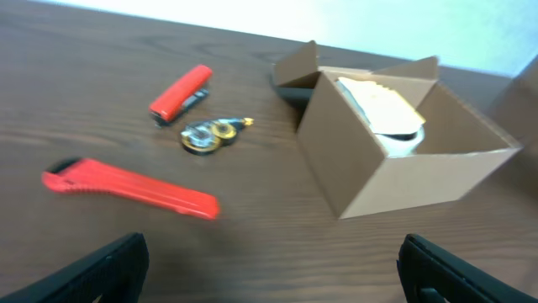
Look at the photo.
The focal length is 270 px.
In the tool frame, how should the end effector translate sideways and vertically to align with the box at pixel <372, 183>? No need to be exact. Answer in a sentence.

It's 9 cm to the right and 6 cm down in the gripper's frame.

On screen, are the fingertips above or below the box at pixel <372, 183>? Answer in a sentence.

In the photo, the fingertips are below the box at pixel <372, 183>.

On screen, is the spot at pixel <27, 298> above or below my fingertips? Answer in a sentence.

The spot at pixel <27, 298> appears below the fingertips in the camera image.

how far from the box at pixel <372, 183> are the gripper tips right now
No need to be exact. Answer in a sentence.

I estimate 18 cm.

